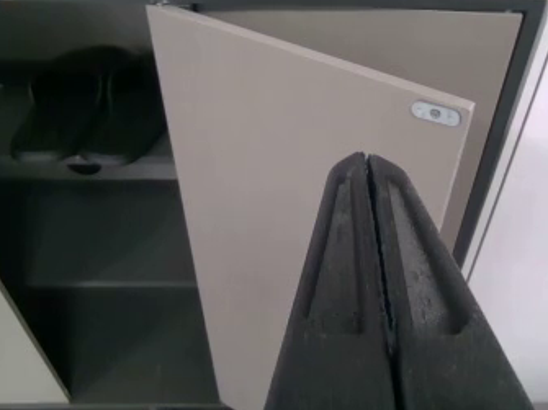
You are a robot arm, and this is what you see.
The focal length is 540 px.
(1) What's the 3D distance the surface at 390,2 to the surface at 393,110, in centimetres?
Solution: Between the surface at 390,2 and the surface at 393,110, the distance is 8.7 cm.
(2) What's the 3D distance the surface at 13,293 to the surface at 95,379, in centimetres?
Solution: Between the surface at 13,293 and the surface at 95,379, the distance is 16.0 cm.
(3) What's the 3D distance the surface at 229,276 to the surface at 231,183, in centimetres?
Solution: Between the surface at 229,276 and the surface at 231,183, the distance is 11.1 cm.
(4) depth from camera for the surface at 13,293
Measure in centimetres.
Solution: The scene depth at the surface at 13,293 is 56.4 cm.
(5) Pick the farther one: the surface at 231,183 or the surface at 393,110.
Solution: Looking at the surface at 231,183 and the surface at 393,110, the one further back is the surface at 231,183.
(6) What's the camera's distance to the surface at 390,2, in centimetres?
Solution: The distance between the lens and the surface at 390,2 is 29.1 cm.
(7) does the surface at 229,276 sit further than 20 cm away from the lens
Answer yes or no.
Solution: Yes
